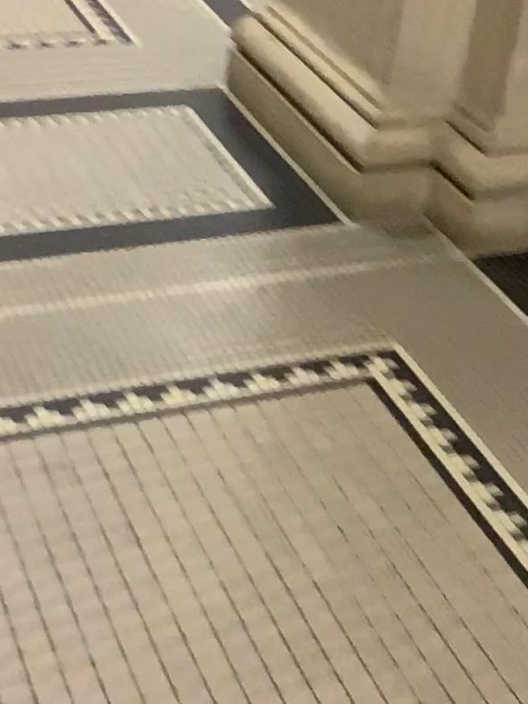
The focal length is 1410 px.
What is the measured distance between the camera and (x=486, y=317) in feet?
9.30

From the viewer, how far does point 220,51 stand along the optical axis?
3928 millimetres

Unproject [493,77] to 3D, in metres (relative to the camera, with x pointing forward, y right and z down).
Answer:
(3.02, 0.49, -0.59)

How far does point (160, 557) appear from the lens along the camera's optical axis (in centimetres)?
214

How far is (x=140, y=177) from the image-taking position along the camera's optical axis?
3.24 metres

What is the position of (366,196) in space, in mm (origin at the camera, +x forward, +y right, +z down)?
(3168, 231, -347)

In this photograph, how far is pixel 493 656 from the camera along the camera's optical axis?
6.58 feet

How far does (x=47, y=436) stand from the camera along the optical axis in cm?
238

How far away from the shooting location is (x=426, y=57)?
3.05 metres

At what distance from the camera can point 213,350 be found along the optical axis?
8.62 ft

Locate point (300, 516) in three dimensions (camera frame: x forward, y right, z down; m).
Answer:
(2.24, 0.06, 0.26)

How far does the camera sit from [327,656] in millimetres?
1979
